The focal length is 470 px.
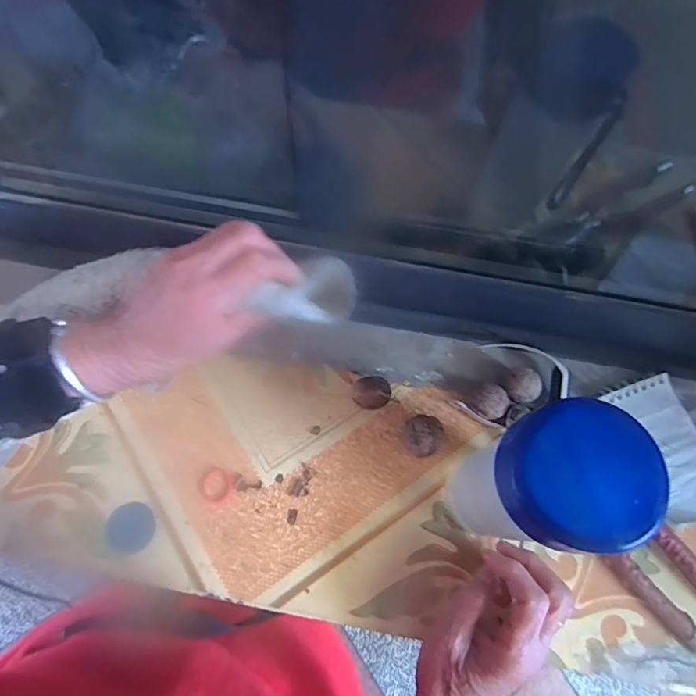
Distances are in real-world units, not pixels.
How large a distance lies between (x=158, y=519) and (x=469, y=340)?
0.319 metres

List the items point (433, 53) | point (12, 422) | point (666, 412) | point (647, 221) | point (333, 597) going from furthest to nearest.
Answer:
point (433, 53) → point (647, 221) → point (666, 412) → point (333, 597) → point (12, 422)

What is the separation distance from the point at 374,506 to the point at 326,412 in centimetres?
9.1

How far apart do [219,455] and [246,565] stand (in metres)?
0.093

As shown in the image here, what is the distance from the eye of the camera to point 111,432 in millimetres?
416

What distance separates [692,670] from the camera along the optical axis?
0.369 metres

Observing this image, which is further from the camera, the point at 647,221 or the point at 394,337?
the point at 647,221

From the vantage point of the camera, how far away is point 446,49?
2.099 ft

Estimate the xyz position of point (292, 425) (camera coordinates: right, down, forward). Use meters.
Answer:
(-0.049, 0.069, 0.421)

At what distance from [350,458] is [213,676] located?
0.187 metres

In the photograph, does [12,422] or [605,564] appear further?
[605,564]

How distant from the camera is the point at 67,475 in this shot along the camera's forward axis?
1.303 ft

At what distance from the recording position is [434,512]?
0.401 metres

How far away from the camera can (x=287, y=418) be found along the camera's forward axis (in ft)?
1.385

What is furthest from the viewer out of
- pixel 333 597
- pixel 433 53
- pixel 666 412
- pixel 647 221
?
pixel 433 53

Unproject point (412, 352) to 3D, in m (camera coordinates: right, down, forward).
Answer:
(0.062, 0.005, 0.455)

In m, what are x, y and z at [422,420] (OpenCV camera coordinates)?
(0.063, 0.062, 0.403)

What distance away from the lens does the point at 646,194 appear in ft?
1.777

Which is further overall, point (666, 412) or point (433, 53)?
point (433, 53)

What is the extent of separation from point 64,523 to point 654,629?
1.587ft

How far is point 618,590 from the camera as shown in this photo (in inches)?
15.44

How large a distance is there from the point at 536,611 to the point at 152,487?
0.306 meters

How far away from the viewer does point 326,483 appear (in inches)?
16.12
